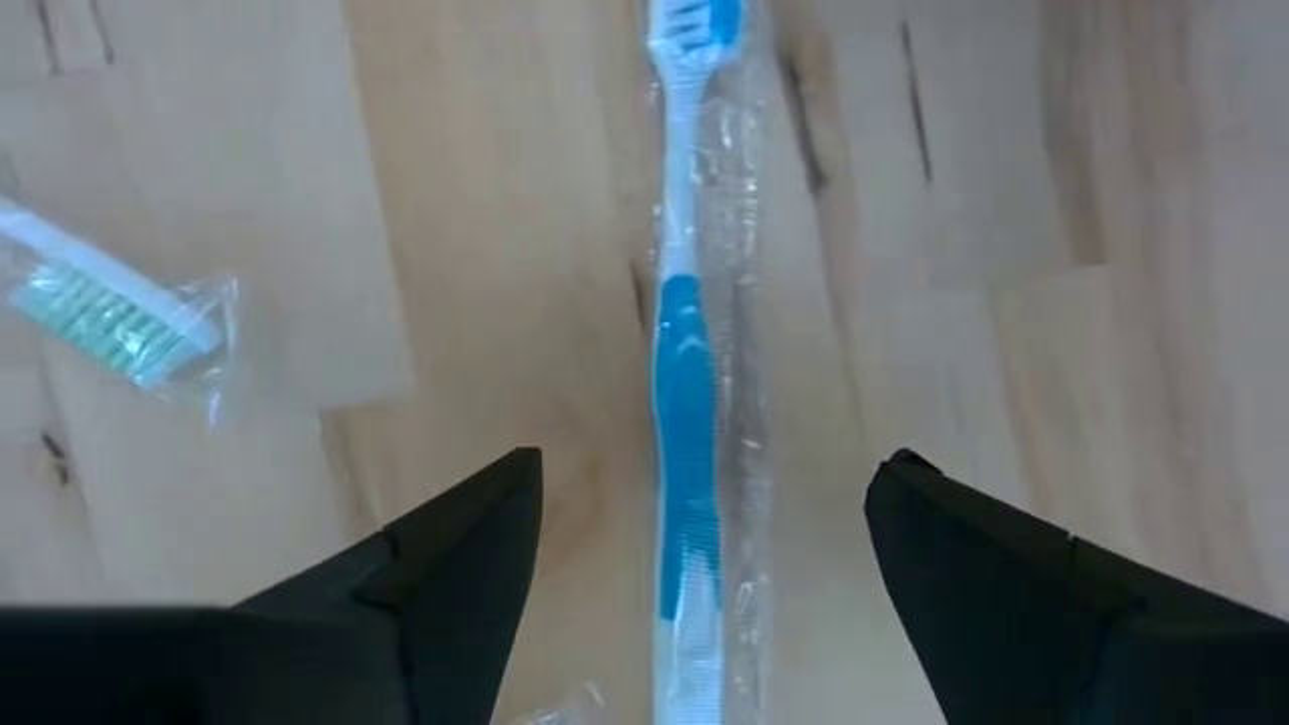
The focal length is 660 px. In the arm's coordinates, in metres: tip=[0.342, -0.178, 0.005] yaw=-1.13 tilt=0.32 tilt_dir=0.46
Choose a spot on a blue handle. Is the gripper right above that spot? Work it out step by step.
Blue handle: at (681, 349)
Where the gripper would land: (703, 466)
Gap right in the image ≈ -0.004 m
Gap up in the image ≈ 0.022 m
Image right, in the arm's axes = (cos(yaw), sin(yaw)) = (cos(-1.13), sin(-1.13)) = (0.427, -0.904)
Image up, in the arm's axes = (-sin(yaw), cos(yaw)) = (0.904, 0.427)
Move = gap right × image right + gap up × image up = -0.004 × (0.427, -0.904) + 0.022 × (0.904, 0.427) = (0.018, 0.013) m
Goal = tip + move = (0.342, -0.178) + (0.018, 0.013) = (0.360, -0.165) m
Distance to move = √(0.018² + 0.013²) = 0.022 m
Lined up (within 0.02 m)? 0.022 ≥ 0.02, so no
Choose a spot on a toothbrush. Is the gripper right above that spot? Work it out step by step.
Toothbrush: at (87, 299)
Where the gripper would land: (703, 466)
Gap right in the image ≈ -0.112 m
Gap up in the image ≈ 0.030 m
Image right, in the arm's axes = (cos(yaw), sin(yaw)) = (cos(-1.13), sin(-1.13)) = (0.427, -0.904)
Image up, in the arm's axes = (-sin(yaw), cos(yaw)) = (0.904, 0.427)
Move = gap right × image right + gap up × image up = -0.112 × (0.427, -0.904) + 0.030 × (0.904, 0.427) = (-0.021, 0.114) m
Goal = tip + move = (0.342, -0.178) + (-0.021, 0.114) = (0.321, -0.064) m
Distance to move = √((-0.021)² + 0.114²) = 0.116 m
Lined up (within 0.02 m)? 0.116 ≥ 0.02, so no
